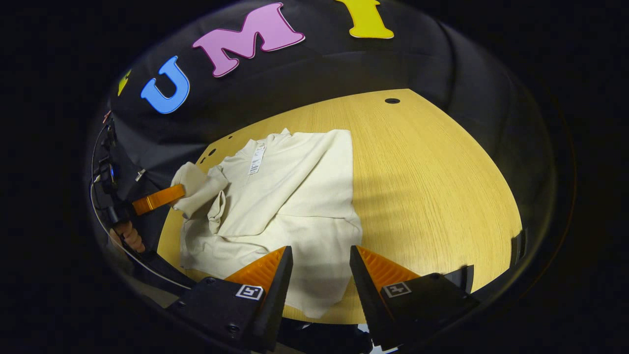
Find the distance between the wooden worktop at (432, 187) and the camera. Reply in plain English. Maybe 0.213 m.
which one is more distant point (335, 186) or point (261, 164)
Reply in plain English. The farther one is point (261, 164).
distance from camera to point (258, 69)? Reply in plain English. It's 0.412 m away.
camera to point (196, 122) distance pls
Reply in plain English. Somewhere near 0.561 m.
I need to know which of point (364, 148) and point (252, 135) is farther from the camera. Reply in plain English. The more distant is point (252, 135).
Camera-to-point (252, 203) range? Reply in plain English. The depth is 0.318 m.
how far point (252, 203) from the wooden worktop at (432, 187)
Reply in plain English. Just about 0.352 m.
